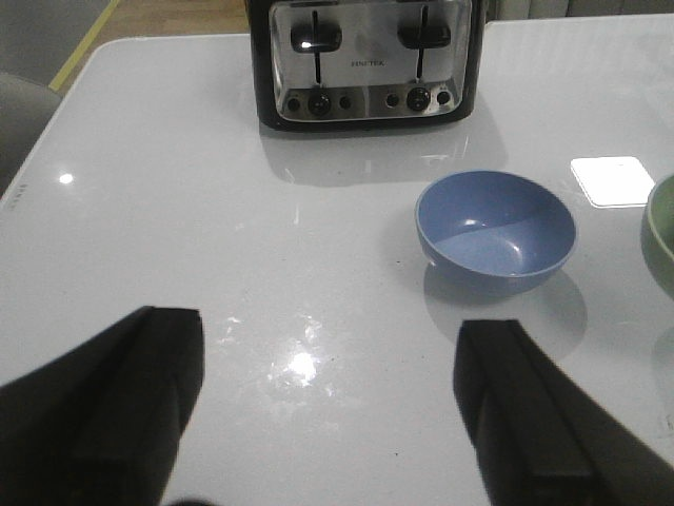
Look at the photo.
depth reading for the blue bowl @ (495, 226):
50 cm.
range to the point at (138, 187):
59 cm.
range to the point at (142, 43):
85 cm.
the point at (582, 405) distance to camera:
8 cm.
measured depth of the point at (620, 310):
44 cm.
